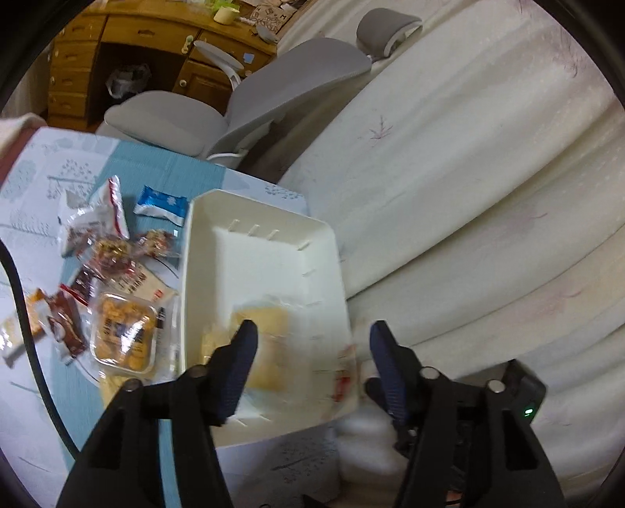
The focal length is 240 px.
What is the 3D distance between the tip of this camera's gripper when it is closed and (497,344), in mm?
197

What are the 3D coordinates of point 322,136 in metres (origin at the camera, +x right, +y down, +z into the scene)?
(0.026, -0.277, 0.468)

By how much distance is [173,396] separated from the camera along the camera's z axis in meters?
0.064

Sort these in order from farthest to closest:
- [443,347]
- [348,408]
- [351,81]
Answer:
1. [351,81]
2. [348,408]
3. [443,347]

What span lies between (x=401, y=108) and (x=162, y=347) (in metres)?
0.492

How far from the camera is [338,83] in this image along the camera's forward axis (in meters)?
0.347

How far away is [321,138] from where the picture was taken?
47.1 cm

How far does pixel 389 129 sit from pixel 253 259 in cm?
32.9

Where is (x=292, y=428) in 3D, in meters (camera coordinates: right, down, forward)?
(-0.023, 0.202, 0.247)

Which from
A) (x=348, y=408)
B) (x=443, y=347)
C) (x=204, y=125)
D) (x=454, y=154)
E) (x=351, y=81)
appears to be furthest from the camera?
(x=204, y=125)

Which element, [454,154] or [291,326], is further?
[291,326]

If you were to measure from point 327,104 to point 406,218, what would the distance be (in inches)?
15.21

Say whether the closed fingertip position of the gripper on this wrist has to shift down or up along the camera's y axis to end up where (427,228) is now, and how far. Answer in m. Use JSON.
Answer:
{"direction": "up", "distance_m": 0.083}

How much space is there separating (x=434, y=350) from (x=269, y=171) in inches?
26.15

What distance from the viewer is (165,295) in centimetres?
27.9

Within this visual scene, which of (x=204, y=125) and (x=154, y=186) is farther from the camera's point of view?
(x=204, y=125)

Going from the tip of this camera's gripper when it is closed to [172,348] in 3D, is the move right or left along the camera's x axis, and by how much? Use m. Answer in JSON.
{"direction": "left", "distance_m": 0.157}

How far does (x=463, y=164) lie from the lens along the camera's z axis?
0.841 feet

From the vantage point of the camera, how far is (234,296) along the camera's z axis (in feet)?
1.169

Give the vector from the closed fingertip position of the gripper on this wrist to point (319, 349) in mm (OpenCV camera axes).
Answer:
(15, 111, 266)

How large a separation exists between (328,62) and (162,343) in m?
0.615

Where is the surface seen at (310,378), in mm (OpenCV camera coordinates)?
(-1, 190, 373)

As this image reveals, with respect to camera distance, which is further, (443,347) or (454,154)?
(454,154)

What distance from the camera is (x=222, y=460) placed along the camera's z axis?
23.8cm

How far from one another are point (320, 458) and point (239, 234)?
43.0cm

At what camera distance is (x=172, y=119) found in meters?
0.601

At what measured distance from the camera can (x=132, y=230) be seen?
0.281 metres
